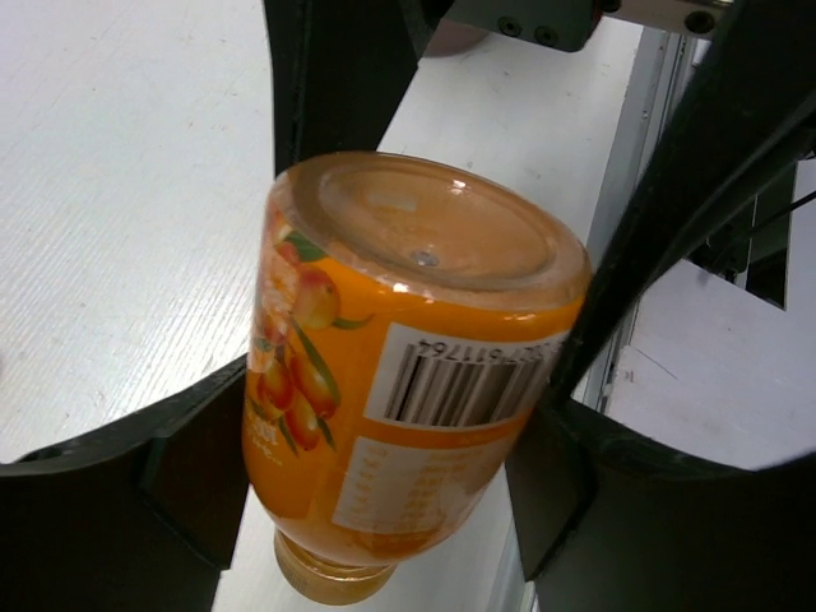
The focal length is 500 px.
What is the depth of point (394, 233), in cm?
9.0
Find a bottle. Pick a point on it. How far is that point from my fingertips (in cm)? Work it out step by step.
Where the fingertips would meet: at (380, 367), depth ~ 14.9 cm
Bottle: at (421, 292), depth ~ 7.4 cm
Forward = object depth - fingertip depth = 7.4 - 14.9 = -7.5 cm
Right of the fingertips ~ 0.9 cm
Down from the fingertips ~ -1.9 cm
Straight-line distance = sqrt(forward**2 + right**2 + down**2) = sqrt((-7.5)**2 + 0.9**2 + (-1.9)**2) = 7.8 cm
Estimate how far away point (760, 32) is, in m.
0.062
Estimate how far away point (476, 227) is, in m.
0.099
